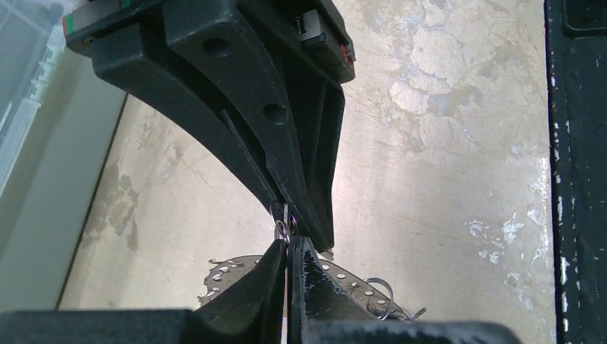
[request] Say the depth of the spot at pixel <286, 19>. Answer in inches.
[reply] Close to 5.0 in.
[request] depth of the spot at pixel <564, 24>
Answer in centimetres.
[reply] Close to 31.6 cm.
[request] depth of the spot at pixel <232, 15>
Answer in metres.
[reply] Roughly 0.092 m from the viewpoint.
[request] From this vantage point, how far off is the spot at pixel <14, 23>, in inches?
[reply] Around 13.1 in.
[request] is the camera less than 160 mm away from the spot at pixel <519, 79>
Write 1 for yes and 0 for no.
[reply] 0
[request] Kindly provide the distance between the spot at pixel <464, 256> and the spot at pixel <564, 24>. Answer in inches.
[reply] Around 9.0 in, point to point.
